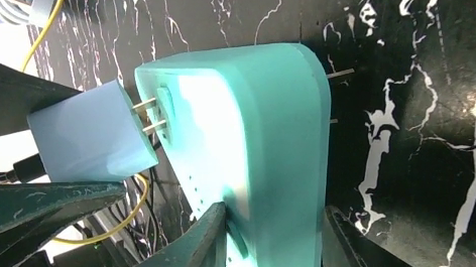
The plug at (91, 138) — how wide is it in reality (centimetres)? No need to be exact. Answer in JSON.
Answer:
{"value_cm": 4}
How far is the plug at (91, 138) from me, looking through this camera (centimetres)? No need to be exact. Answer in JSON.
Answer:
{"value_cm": 17}
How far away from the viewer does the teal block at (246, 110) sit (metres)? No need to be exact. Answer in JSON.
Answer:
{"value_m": 0.11}
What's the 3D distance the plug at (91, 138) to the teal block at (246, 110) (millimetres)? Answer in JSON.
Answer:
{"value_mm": 92}
